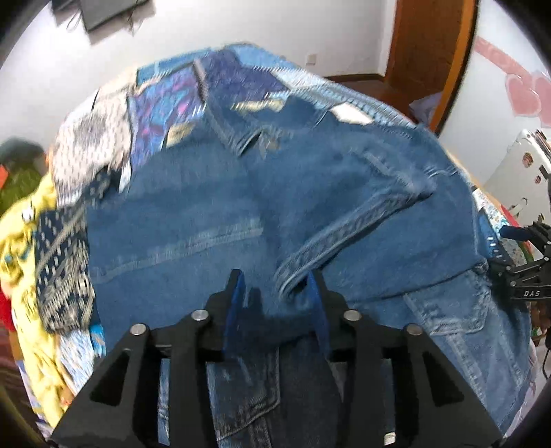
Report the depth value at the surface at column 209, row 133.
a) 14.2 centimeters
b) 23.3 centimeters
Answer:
b) 23.3 centimeters
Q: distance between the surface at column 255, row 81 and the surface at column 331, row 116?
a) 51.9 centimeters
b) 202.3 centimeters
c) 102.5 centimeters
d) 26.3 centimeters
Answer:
d) 26.3 centimeters
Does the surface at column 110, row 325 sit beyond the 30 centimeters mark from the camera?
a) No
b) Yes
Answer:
a) No
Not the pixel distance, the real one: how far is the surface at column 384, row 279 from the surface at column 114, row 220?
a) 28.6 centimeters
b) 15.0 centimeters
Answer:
a) 28.6 centimeters
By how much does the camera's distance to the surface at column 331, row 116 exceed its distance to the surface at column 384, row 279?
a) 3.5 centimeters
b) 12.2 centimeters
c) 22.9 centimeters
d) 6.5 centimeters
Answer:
b) 12.2 centimeters
